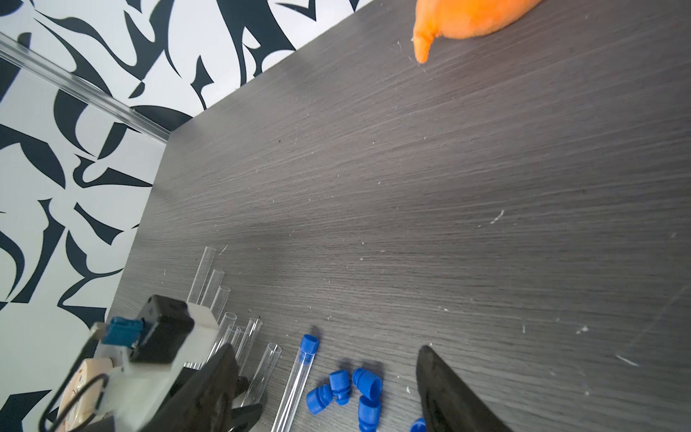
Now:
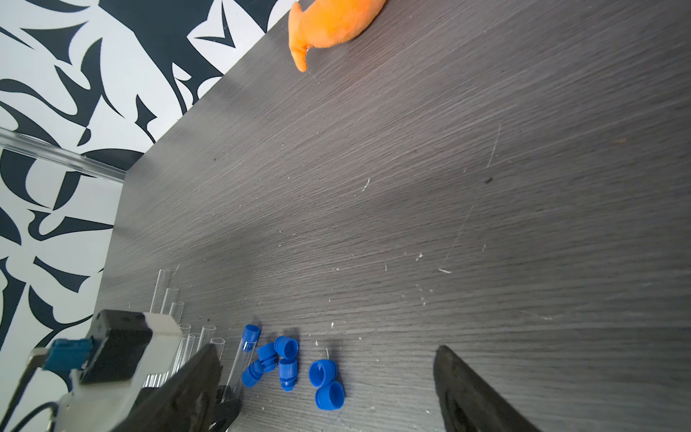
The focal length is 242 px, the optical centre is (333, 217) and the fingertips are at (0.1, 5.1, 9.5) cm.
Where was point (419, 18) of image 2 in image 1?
[602, 21]
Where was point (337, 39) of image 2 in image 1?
[477, 30]
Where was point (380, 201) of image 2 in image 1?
[520, 243]
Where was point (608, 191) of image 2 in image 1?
out of view
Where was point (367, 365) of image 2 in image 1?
out of view
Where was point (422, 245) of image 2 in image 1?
[589, 316]
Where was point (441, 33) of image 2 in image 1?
[642, 43]
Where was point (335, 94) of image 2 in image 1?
[456, 96]
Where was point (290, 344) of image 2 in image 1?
[376, 383]
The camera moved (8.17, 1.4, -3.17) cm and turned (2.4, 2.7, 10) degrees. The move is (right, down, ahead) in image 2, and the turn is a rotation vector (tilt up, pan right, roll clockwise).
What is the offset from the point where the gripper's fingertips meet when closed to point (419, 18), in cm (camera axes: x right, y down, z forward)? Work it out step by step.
Match in image 1: (602, 21)
Lens distortion: small
With the camera's turn undone = (602, 21) rotated by (-2.4, -2.7, -10) degrees = (536, 7)
Shift in x = 536 − 419 = 117 px
Pixels from centre = 536 − 333 = 203 px
Depth = (focal length × move right − pixels from centre × move ahead) ÷ shift = (242 × 8.17 − 203 × (-3.17)) ÷ 117 = (1977.14 − (-643.51)) ÷ 117 = 2620.65 ÷ 117 = 22.4 cm
Right of the camera ≈ 8.0 cm
Down from the camera ≈ -17.2 cm
From the fingertips = (right, down, depth) − fingertips = (8.0, -17.2, 22.4) − (0.1, 5.1, 9.5) = (7.9, -22.3, 12.9) cm
Between the fingers? no
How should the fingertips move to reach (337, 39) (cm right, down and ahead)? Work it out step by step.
Match in image 1: (477, 30)
Lens distortion: small
With the camera's turn undone = (477, 30) rotated by (-2.4, -2.7, -10) degrees = (426, 30)
Shift in x = 426 − 337 = 89 px
Pixels from centre = 426 − 333 = 93 px
Depth = (focal length × move right − pixels from centre × move ahead) ÷ shift = (242 × 8.17 − 93 × (-3.17)) ÷ 89 = (1977.14 − (-294.81)) ÷ 89 = 2271.95 ÷ 89 = 25.5 cm
Right of the camera ≈ 0.4 cm
Down from the camera ≈ -17.6 cm
From the fingertips = (right, down, depth) − fingertips = (0.4, -17.6, 25.5) − (0.1, 5.1, 9.5) = (0.3, -22.7, 16.0) cm
Between the fingers? no
